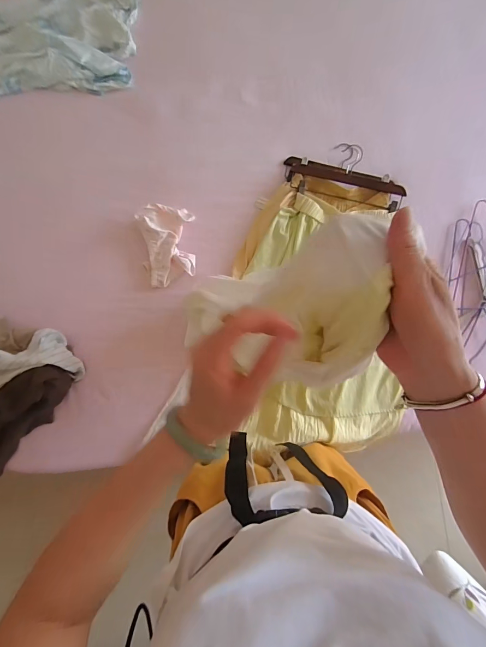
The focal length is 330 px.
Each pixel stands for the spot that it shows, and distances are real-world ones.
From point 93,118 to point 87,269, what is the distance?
433 millimetres

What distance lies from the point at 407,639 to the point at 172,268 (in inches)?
31.76

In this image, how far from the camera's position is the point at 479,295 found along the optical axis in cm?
89.4

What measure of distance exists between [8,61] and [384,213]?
43.57 inches

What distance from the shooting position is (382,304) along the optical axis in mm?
246

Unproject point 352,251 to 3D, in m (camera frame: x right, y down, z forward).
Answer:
(0.084, -0.055, 0.254)

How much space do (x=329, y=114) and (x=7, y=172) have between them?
35.20 inches

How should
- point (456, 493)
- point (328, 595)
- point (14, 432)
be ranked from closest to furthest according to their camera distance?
1. point (328, 595)
2. point (456, 493)
3. point (14, 432)

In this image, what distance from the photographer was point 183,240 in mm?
898

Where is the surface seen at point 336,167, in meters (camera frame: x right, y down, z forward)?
(0.253, -0.424, 0.903)

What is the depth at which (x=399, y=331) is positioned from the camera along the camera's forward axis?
0.252 metres

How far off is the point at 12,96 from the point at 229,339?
114.7cm

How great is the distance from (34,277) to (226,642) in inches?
36.83

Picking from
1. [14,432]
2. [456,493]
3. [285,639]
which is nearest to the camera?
[285,639]

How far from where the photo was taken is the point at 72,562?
0.892 ft

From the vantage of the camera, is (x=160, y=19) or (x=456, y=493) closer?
(x=456, y=493)

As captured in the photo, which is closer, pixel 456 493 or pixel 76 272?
pixel 456 493

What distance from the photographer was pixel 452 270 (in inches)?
35.60

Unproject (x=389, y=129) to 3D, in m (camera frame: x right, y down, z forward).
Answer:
(0.418, -0.554, 0.946)

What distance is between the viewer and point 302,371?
34.7 centimetres

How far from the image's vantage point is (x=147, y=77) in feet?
3.100

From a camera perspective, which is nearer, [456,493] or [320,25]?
[456,493]

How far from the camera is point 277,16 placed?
35.90 inches
